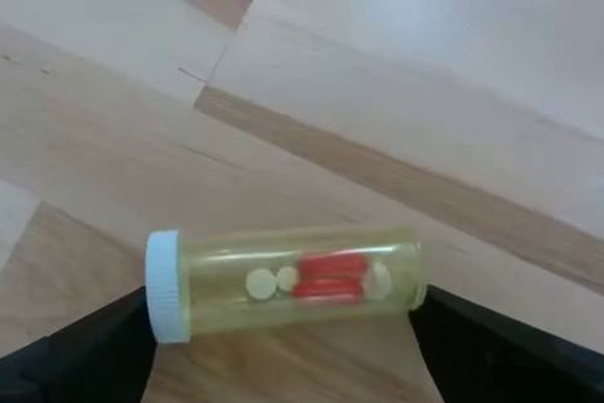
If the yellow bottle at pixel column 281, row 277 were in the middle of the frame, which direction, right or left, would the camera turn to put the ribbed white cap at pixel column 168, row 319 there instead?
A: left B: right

A

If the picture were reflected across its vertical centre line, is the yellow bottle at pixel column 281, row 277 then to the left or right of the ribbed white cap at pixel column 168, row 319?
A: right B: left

B

